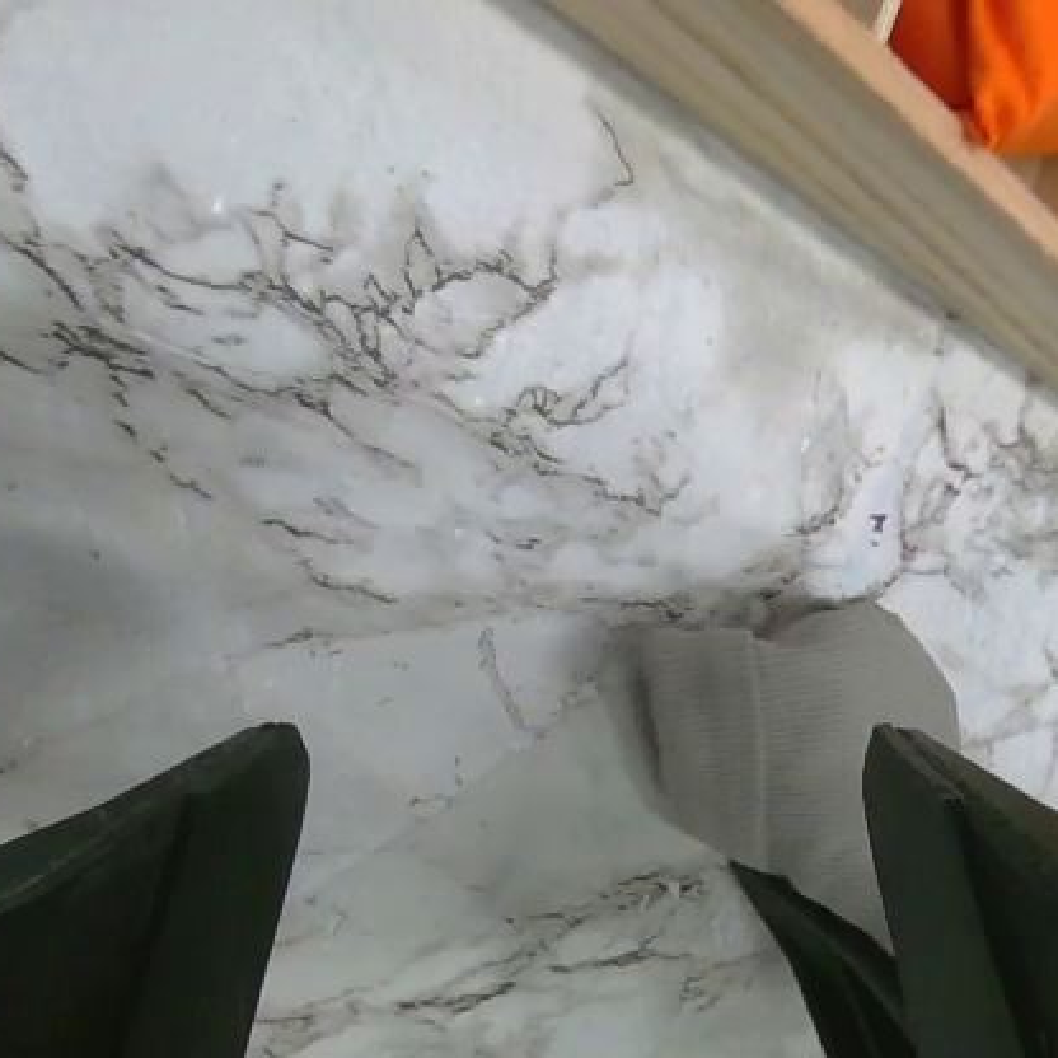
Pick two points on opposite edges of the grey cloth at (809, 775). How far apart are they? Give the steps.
Physical span: about 7.0 cm
Endpoints: (790, 627), (826, 907)
Span in pixels = sqrt((826 - 790)^2 + (907 - 627)^2) = 282 px
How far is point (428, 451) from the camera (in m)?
0.189
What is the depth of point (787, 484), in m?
0.247
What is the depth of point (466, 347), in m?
0.188
